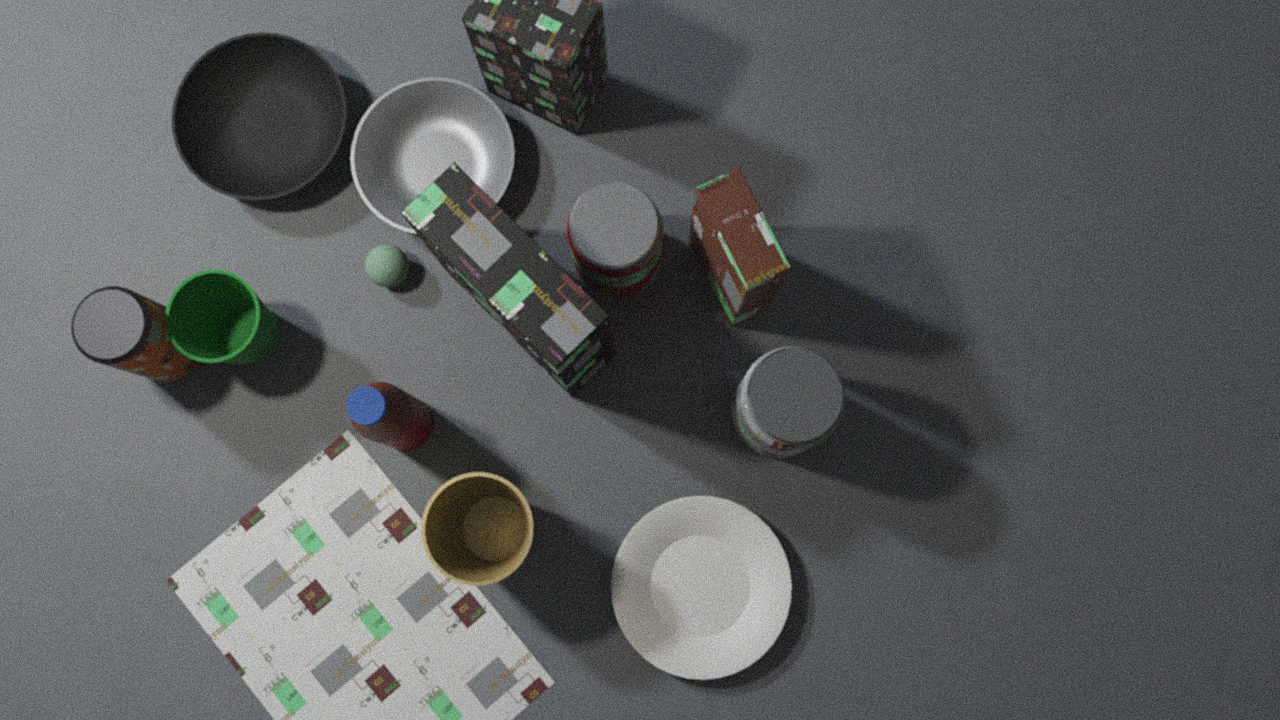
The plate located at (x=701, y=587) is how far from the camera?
102 cm
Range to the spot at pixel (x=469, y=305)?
107 cm
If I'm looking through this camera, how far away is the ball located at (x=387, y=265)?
103 cm
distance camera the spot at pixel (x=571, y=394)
103 cm
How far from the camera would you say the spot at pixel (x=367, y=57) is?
110 cm
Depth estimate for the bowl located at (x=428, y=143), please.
109 cm
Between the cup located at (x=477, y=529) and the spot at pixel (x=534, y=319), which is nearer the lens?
the spot at pixel (x=534, y=319)
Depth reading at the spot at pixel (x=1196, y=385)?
105 cm
